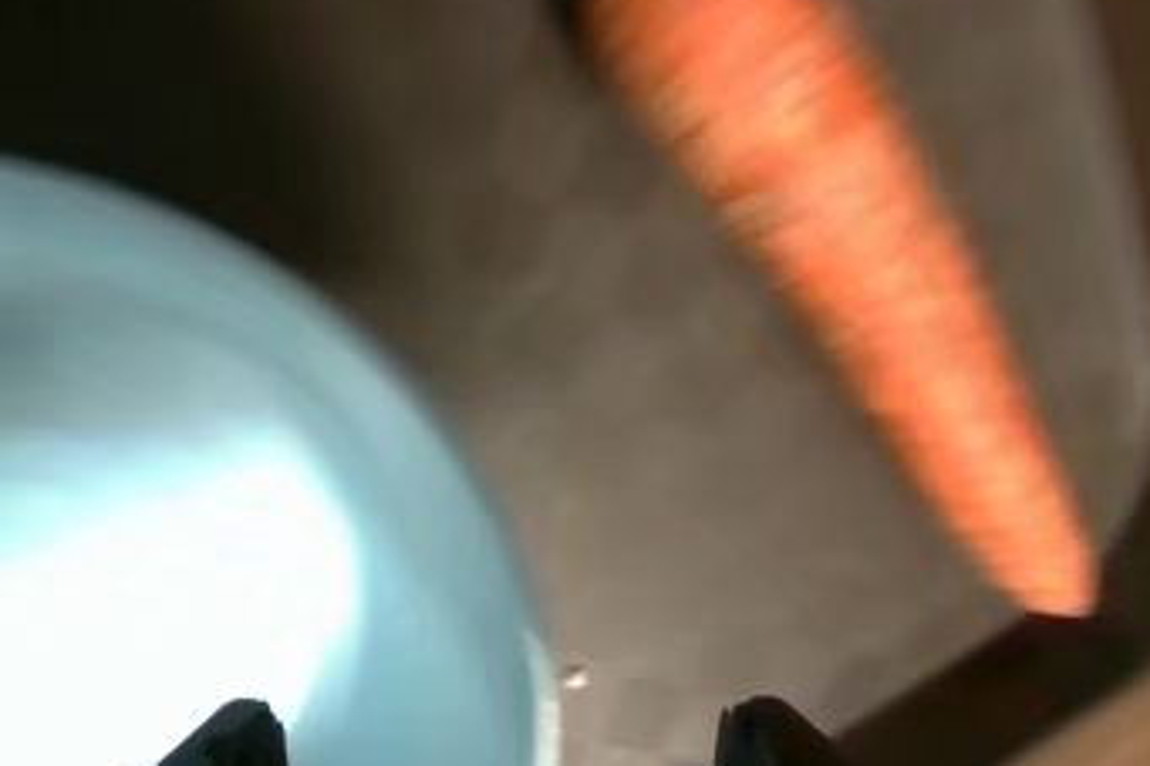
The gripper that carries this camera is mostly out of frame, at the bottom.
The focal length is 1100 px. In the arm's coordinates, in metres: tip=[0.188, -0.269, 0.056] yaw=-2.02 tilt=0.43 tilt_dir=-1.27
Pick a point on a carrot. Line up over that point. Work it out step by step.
Carrot: at (723, 32)
Going straight down, the gripper lands at: (388, 604)
Gap right in the picture ≈ 0.039 m
Gap up in the picture ≈ 0.067 m
Picture right, in the arm's axes = (cos(yaw), sin(yaw)) = (cos(-2.02), sin(-2.02)) = (-0.434, -0.901)
Picture up, in the arm's axes = (-sin(yaw), cos(yaw)) = (0.901, -0.434)
Move = gap right × picture right + gap up × picture up = 0.039 × (-0.434, -0.901) + 0.067 × (0.901, -0.434) = (0.043, -0.064) m
Goal = tip + move = (0.188, -0.269) + (0.043, -0.064) = (0.231, -0.333) m
Distance to move = √(0.043² + (-0.064)²) = 0.077 m
Lined up already (within 0.02 m)? 0.077 ≥ 0.02, so no
